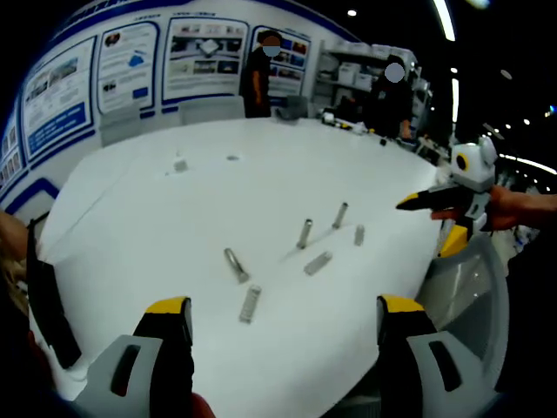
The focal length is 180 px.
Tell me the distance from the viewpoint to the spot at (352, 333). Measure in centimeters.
19.9 centimeters

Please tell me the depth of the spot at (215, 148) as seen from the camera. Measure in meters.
0.605 meters

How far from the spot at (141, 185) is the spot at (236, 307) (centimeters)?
40.6 centimeters

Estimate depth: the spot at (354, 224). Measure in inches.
15.2 inches

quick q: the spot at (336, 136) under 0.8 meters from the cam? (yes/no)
no

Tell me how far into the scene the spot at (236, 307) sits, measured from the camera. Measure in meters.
0.215 meters

